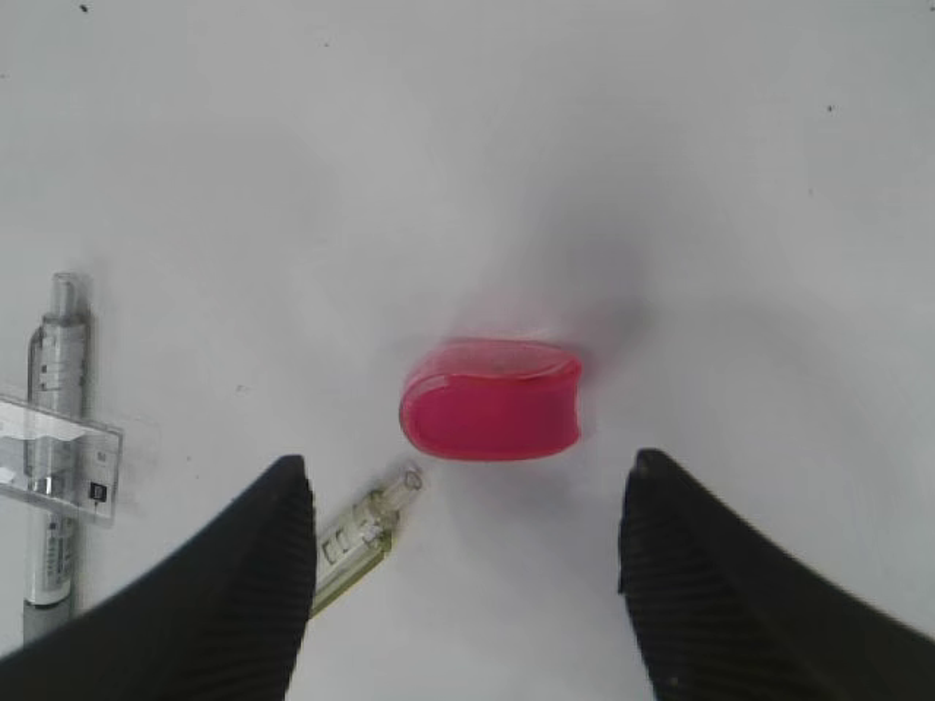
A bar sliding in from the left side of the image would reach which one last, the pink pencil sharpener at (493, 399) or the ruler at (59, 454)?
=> The pink pencil sharpener.
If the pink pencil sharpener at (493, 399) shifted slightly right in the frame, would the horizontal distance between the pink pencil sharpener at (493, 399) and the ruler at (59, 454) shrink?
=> No.
